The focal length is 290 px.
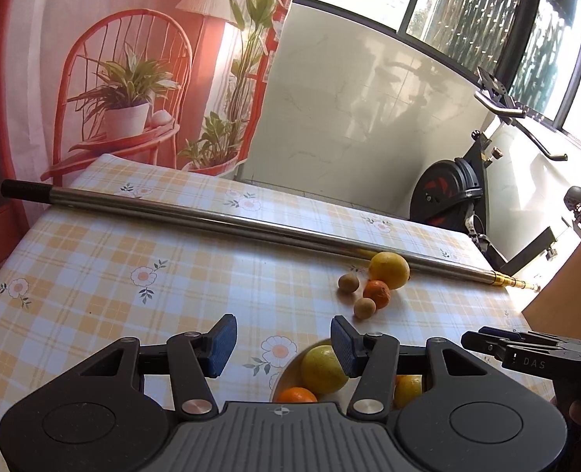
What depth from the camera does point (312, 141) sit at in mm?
1459

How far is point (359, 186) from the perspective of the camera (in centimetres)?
164.4

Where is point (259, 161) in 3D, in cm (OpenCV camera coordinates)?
(-16.3, -39.2, 148.9)

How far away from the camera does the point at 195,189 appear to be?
0.48 meters

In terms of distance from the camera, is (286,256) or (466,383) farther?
(286,256)

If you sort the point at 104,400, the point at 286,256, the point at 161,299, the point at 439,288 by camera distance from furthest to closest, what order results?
the point at 439,288 → the point at 286,256 → the point at 161,299 → the point at 104,400

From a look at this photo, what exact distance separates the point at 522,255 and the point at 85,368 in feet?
3.83

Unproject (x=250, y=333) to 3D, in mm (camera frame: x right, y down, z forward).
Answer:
(-42, 103, 294)

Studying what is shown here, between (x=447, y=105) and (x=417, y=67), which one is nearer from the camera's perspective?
(x=417, y=67)

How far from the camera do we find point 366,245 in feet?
1.45

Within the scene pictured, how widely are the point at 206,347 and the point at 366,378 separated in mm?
58

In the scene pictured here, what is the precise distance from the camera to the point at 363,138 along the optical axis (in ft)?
4.83

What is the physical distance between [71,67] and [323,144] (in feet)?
4.14

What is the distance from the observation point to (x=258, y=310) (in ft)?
1.06

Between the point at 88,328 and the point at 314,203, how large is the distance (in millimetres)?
447

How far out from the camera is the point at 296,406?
0.06 meters

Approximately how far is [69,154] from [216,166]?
0.65 meters

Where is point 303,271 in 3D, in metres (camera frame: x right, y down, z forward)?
(0.018, 0.048, 0.395)

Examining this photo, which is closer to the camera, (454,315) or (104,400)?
(104,400)

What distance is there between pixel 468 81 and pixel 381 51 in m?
0.56

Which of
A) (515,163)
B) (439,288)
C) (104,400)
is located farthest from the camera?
(515,163)

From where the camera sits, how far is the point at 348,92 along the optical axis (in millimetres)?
1314

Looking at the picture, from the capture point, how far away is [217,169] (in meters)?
1.11
